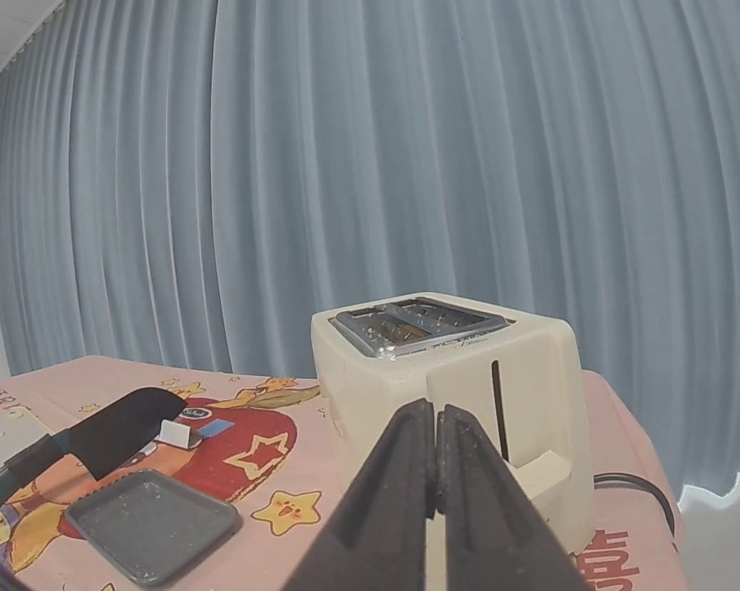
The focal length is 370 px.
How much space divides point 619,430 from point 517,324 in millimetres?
222

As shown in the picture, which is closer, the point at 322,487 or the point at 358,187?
the point at 322,487

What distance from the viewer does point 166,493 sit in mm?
342

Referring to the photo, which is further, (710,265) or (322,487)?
(710,265)

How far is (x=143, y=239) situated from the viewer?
60.33 inches

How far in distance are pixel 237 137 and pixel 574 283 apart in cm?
119.4

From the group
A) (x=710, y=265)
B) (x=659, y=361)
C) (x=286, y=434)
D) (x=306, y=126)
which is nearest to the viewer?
(x=286, y=434)

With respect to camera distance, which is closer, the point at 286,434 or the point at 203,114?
the point at 286,434

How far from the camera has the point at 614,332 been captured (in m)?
0.877

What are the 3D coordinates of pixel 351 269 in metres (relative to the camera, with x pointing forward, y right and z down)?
(1.128, -0.058, -0.077)

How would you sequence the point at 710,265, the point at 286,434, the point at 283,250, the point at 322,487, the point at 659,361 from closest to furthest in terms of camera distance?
1. the point at 322,487
2. the point at 286,434
3. the point at 710,265
4. the point at 659,361
5. the point at 283,250

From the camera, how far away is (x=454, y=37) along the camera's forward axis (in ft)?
2.924

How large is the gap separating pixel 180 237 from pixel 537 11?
1.465 meters

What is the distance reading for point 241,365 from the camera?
52.57 inches

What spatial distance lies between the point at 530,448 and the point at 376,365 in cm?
9.2

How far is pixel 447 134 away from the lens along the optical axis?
93.5cm

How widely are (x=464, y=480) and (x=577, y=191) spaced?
3.239ft

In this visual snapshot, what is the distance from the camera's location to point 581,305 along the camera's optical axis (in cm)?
90.7

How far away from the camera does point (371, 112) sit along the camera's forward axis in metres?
0.994

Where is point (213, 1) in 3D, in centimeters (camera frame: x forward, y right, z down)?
(116.8, -69.5, -113.6)

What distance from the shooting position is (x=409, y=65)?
37.50 inches

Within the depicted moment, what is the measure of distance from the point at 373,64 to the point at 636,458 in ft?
3.682

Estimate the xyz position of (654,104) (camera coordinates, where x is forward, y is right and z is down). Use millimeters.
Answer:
(701, 741, -482)
